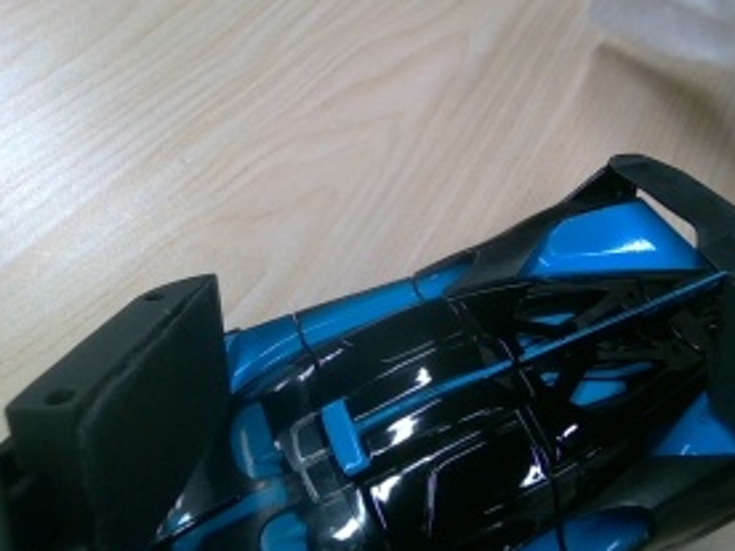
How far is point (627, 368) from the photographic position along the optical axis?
9.4cm

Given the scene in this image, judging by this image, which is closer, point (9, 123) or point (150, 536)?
point (150, 536)

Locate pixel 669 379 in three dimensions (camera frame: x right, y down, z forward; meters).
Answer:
(0.051, 0.018, 0.094)

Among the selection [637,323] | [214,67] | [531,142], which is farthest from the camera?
[214,67]

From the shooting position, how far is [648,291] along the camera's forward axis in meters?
0.103

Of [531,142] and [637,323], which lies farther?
[531,142]

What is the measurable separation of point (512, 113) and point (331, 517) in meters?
0.143

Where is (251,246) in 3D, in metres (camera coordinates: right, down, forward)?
(-0.030, -0.008, 0.155)

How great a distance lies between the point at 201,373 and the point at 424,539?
0.131 ft

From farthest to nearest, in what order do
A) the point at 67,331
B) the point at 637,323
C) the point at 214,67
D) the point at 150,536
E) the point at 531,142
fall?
the point at 214,67, the point at 531,142, the point at 67,331, the point at 637,323, the point at 150,536

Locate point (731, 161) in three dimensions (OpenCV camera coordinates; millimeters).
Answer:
(110, -35, 166)

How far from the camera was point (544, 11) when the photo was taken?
0.728 ft

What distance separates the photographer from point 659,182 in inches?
4.45

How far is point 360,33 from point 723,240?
0.156 m

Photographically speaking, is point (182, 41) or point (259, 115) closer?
point (259, 115)

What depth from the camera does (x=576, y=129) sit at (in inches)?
7.00

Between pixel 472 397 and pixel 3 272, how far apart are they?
0.129 m

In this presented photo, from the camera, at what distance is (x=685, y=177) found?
11.3 cm

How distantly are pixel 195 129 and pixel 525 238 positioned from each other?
0.118 m

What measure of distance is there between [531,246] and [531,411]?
39mm

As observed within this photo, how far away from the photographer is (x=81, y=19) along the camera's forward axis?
0.232m

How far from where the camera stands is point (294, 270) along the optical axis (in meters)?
0.149

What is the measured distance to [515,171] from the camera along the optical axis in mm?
167
